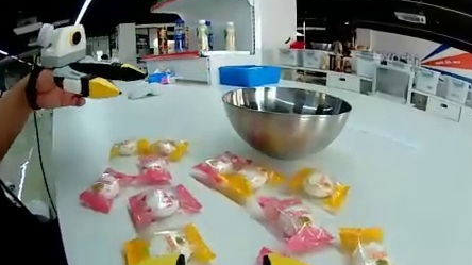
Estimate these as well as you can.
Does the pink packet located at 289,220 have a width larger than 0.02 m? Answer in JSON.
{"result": true}
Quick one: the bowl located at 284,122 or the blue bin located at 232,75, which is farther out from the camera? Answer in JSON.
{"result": "blue bin"}
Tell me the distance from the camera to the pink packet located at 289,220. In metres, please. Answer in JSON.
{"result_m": 0.192}
